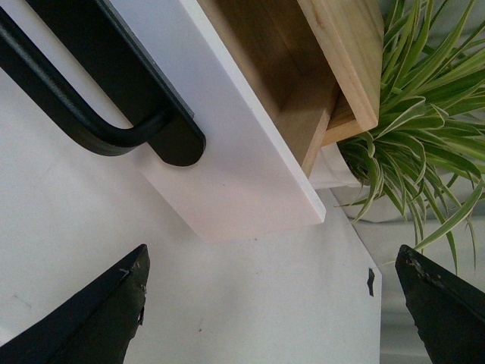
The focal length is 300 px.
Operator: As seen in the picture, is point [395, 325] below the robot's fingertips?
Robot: yes
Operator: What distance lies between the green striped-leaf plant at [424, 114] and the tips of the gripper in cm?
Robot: 26.9cm
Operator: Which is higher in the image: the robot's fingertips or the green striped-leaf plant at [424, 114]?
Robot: the green striped-leaf plant at [424, 114]
